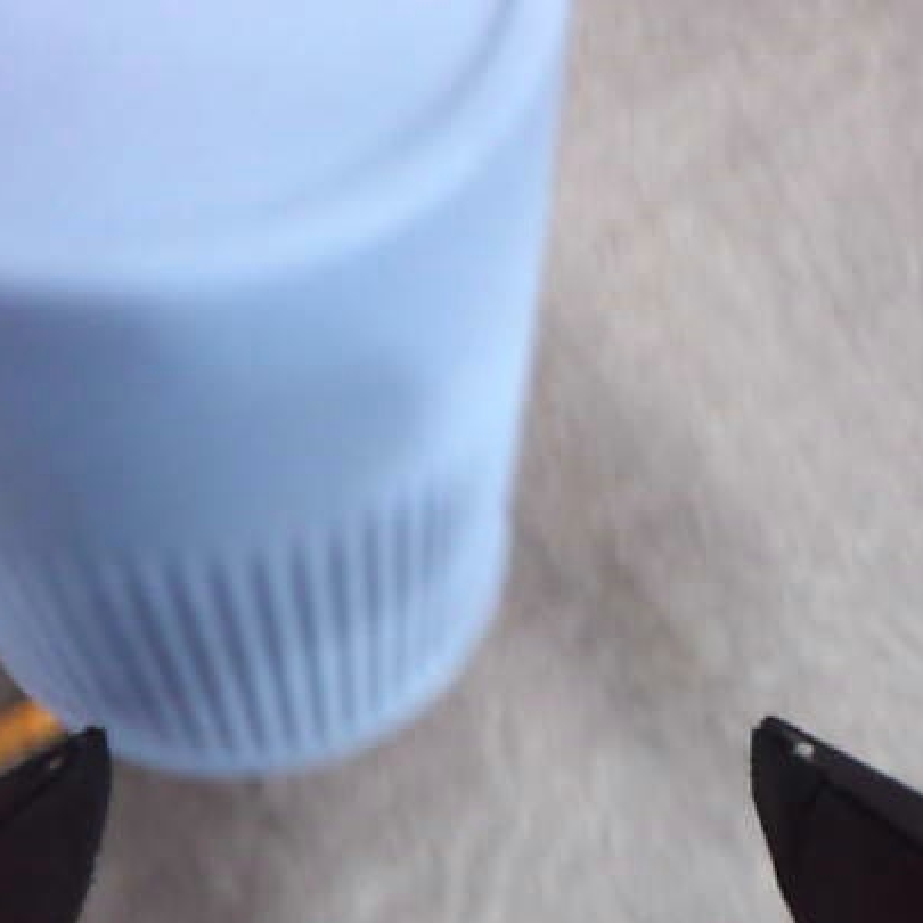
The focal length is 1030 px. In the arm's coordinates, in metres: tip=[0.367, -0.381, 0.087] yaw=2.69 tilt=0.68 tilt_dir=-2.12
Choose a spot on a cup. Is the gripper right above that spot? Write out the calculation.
Cup: pixel (167, 342)
Where the gripper would land: (405, 802)
Gap right in the picture ~ -0.027 m
Gap up in the picture ~ 0.033 m
Picture right, in the arm's axes = (cos(yaw), sin(yaw)) = (cos(2.69), sin(2.69)) = (-0.900, 0.436)
Picture up, in the arm's axes = (-sin(yaw), cos(yaw)) = (-0.436, -0.900)
Move = gap right * picture right + gap up * picture up = -0.027 * (-0.900, 0.436) + 0.033 * (-0.436, -0.900) = (0.010, -0.041) m
Target = tip + move = (0.367, -0.381) + (0.010, -0.041) = (0.377, -0.422) m
Length of the move = sqrt(0.010**2 + (-0.041)**2) = 0.042 m
Lined up (within 0.02 m)? 0.042 >= 0.02, so no
